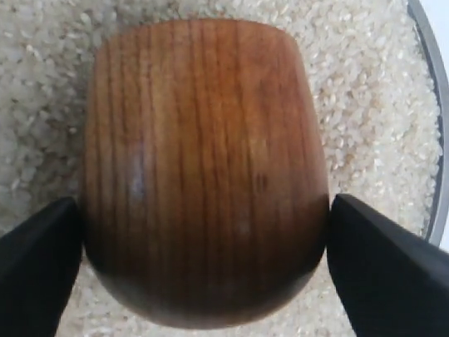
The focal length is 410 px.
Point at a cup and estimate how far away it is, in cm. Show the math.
Location: (203, 169)
Edge pixels: (205, 18), (205, 328)
Apparent size = 328 − 18 = 310 px
Physical size ≈ 7.4 cm
Distance = focal length × physical size / apparent size = 410 × 7.4 / 310 = 9.8 cm
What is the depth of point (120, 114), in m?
0.097
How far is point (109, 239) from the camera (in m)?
0.095
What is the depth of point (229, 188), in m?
0.089
